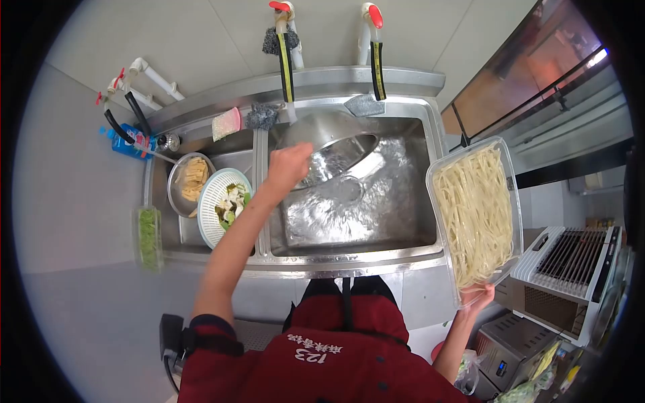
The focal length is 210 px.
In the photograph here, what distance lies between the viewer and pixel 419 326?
4.079 feet

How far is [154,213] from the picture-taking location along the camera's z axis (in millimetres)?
573

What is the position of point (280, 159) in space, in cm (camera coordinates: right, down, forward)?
(-7.9, -7.1, 34.3)

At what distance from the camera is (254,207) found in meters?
0.340

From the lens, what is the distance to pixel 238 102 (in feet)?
1.977

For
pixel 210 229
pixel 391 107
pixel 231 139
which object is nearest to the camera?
pixel 391 107

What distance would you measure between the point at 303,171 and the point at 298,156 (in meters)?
0.033

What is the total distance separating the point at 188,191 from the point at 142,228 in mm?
267

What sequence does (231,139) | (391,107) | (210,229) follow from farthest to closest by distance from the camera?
(231,139) > (210,229) > (391,107)

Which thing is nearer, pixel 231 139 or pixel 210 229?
pixel 210 229

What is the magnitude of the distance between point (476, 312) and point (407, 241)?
1.449 ft

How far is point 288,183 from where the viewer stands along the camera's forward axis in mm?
348

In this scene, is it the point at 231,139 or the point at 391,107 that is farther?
the point at 231,139

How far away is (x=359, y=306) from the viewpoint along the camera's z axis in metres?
0.438

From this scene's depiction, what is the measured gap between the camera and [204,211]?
0.707 meters

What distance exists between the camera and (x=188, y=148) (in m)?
0.718

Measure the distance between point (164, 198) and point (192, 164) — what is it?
0.712ft

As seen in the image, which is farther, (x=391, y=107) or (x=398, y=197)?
(x=398, y=197)

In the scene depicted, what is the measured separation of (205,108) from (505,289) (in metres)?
1.957

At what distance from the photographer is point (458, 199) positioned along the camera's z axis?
32.1cm

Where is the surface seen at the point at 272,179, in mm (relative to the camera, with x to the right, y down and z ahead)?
(-96, -37, 352)

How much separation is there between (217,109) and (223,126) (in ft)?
0.260

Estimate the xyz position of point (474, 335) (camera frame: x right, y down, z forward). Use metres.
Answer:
(1.161, 1.059, 1.033)
